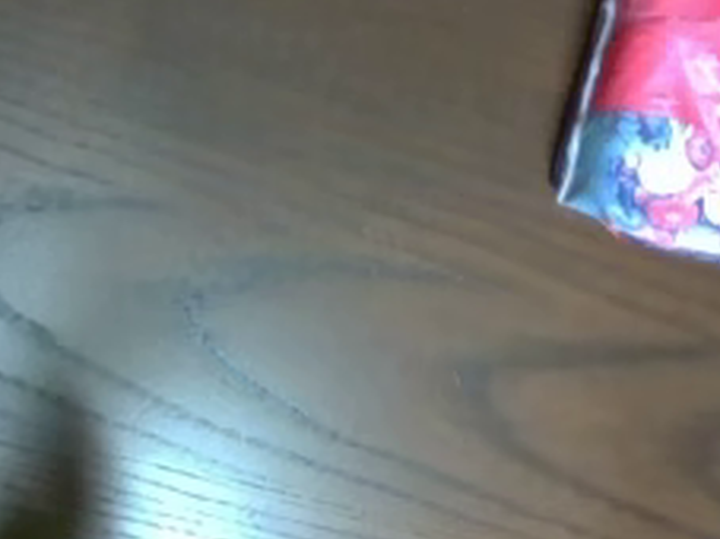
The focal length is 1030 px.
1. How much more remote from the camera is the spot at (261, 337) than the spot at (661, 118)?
5.4 cm
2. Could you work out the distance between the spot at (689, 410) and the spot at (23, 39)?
28.3 cm
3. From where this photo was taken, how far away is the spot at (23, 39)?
33.4 cm
